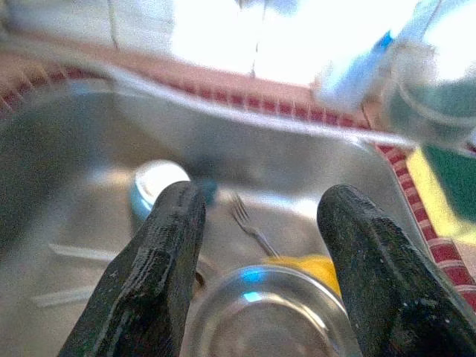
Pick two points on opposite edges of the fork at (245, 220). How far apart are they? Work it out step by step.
True span ~ 8.7 cm
Edges: (232, 201), (269, 255)
Span in the image = sqrt((269 - 232)**2 + (255 - 201)**2) = 65 px
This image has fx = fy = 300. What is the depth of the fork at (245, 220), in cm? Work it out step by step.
Distance from the camera = focal length * true span / span in the image = 300 * 8.7 / 65 = 40.2 cm
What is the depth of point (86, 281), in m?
0.305
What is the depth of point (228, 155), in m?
0.384
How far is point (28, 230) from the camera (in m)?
0.312
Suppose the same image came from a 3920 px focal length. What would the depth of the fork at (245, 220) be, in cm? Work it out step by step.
Distance from the camera = focal length * true span / span in the image = 3920 * 8.7 / 65 = 524.7 cm
